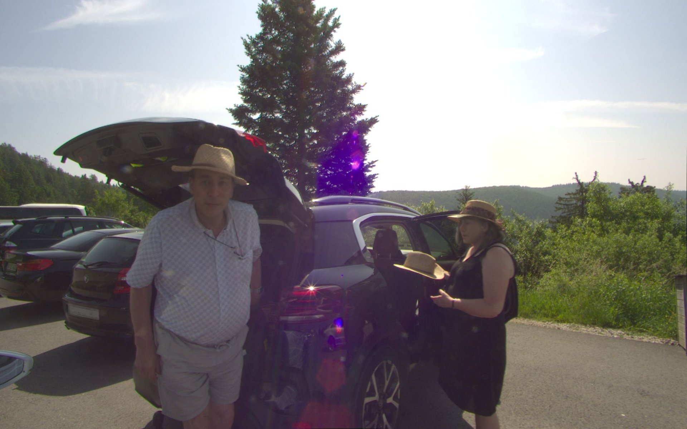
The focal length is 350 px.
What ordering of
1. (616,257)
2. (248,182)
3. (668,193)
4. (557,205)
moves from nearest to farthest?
1. (248,182)
2. (616,257)
3. (668,193)
4. (557,205)

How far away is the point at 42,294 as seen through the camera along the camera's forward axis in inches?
218

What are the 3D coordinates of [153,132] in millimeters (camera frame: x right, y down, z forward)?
(-825, -370, 1525)

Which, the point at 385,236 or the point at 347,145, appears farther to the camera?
the point at 347,145

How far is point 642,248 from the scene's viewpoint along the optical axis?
10.3m

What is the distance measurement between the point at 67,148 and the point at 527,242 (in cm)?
1914

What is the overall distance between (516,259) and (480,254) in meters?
0.18

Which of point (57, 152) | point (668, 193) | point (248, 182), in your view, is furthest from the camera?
point (668, 193)

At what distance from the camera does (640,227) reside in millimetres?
13174

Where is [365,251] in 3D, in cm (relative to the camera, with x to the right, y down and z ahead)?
(15, 19, 233)

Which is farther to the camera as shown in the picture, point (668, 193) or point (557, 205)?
point (557, 205)

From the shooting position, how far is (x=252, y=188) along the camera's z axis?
153 centimetres

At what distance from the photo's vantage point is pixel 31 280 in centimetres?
539

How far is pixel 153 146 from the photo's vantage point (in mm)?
1612

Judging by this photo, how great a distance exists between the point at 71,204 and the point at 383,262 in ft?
138

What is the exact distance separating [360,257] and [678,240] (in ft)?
42.0

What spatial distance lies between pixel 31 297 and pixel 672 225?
19.9 m

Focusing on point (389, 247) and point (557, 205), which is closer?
point (389, 247)

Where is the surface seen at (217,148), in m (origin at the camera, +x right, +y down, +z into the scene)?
(-0.49, -0.27, 1.34)

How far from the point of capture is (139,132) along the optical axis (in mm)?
1535

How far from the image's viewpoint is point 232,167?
66.7 inches

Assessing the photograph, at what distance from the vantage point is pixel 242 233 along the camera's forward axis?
1.50 meters

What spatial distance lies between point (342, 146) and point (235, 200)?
1152cm
